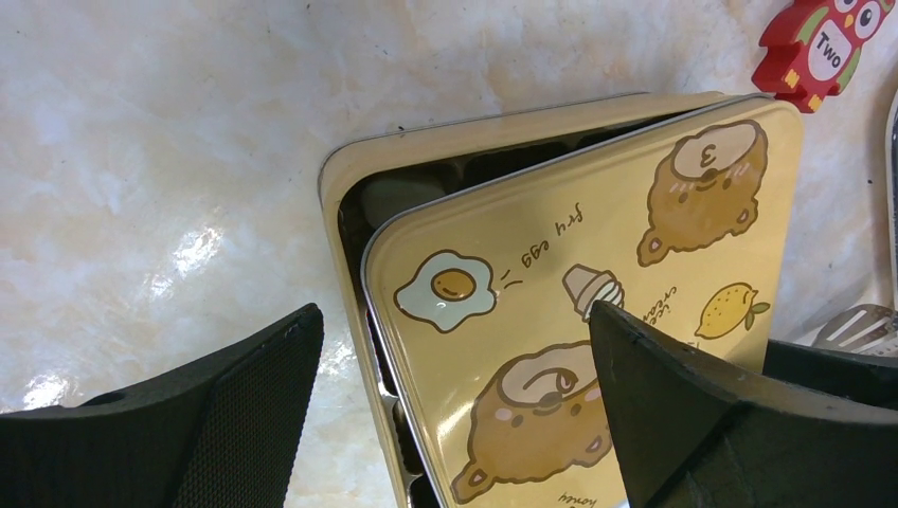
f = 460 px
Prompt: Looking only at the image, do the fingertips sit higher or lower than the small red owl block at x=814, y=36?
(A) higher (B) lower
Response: B

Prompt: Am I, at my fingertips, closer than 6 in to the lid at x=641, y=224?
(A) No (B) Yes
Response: B

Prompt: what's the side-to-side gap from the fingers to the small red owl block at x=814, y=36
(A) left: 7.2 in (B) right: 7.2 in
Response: B

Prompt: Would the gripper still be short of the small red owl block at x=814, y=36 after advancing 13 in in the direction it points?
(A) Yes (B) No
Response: B

